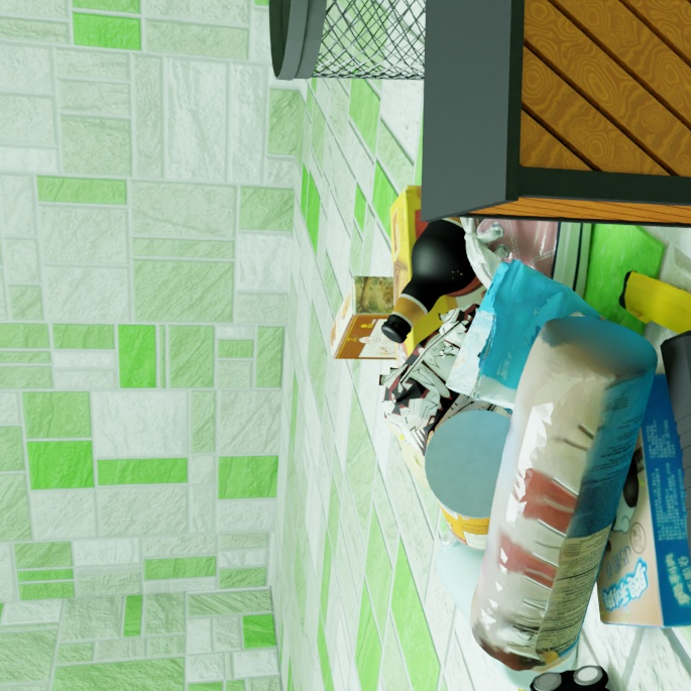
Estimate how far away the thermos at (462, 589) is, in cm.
81.0
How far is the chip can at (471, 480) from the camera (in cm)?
72.9
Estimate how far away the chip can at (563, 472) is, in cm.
57.4
